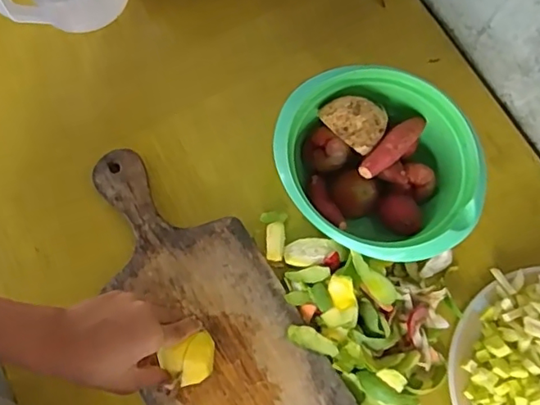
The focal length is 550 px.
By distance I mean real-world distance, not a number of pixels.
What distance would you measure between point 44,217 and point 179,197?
14.6 centimetres

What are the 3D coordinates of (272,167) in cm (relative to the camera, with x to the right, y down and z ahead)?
(0.1, -3.9, 59.5)

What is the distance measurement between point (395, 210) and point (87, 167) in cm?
32.9

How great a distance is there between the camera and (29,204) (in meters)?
0.577

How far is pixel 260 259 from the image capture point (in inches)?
22.01

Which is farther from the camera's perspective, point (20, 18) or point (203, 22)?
point (203, 22)

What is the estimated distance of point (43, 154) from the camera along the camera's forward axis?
594mm

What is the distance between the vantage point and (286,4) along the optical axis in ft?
2.106

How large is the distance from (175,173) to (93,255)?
12.4 cm

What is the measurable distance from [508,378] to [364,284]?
0.148m

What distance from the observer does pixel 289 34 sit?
639mm

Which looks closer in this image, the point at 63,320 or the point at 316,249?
the point at 63,320

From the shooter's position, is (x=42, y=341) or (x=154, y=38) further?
(x=154, y=38)

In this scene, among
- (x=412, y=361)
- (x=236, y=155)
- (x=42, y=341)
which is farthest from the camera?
(x=236, y=155)

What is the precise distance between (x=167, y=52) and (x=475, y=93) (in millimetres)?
360

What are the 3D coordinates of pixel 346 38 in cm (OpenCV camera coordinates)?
(8.8, -19.4, 64.8)

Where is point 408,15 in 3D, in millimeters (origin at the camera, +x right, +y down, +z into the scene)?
(165, -226, 670)

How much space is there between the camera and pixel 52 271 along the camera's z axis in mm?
562

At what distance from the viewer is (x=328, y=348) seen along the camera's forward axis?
54.0 cm

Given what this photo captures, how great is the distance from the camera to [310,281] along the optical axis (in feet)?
1.824

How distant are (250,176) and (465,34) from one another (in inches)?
11.82

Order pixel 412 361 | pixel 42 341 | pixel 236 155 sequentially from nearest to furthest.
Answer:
1. pixel 42 341
2. pixel 412 361
3. pixel 236 155

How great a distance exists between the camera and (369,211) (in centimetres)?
57.7
